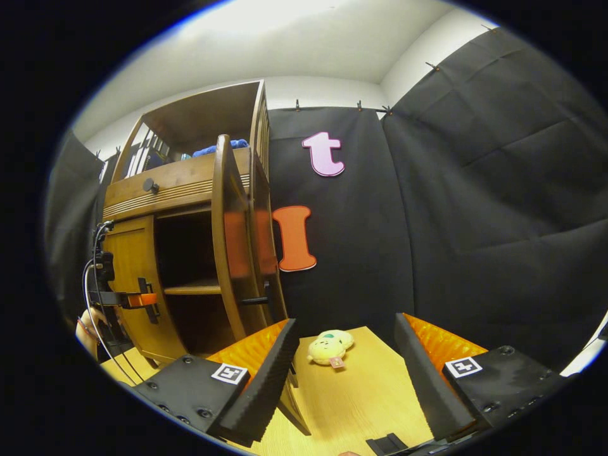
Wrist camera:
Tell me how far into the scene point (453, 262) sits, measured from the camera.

It's about 25.7 inches away.

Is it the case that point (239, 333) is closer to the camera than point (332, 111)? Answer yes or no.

Yes

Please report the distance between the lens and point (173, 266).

It's about 31.7 inches away.

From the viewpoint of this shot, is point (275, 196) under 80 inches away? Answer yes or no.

Yes

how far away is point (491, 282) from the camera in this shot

I'd estimate 17.8 inches.

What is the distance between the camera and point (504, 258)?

Maybe 16.4 inches.

